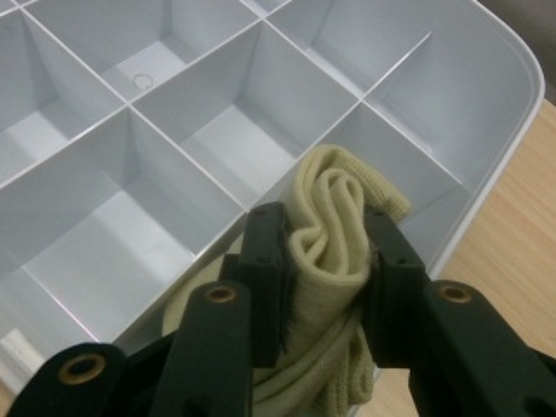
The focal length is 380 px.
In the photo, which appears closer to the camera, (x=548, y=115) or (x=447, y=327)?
(x=447, y=327)

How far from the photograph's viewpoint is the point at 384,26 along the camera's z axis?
0.22m

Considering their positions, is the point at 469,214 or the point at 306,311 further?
the point at 469,214

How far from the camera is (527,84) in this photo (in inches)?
6.99

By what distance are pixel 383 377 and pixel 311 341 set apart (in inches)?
4.71

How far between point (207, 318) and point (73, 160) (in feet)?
0.36

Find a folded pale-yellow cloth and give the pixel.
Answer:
[330,228]

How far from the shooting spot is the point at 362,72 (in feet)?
0.80

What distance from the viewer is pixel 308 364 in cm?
8.5

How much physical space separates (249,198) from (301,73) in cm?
6.9

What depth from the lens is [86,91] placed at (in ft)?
0.53

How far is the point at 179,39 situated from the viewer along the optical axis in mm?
226

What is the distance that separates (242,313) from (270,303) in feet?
0.04

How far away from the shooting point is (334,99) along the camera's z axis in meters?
0.19

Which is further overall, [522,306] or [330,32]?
[330,32]

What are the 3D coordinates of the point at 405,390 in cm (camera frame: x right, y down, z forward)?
(6.3, 8.9, 18.4)

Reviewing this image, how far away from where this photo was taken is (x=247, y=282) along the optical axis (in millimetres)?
73

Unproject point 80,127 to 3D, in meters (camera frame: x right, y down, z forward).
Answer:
(-0.101, -0.041, 0.192)
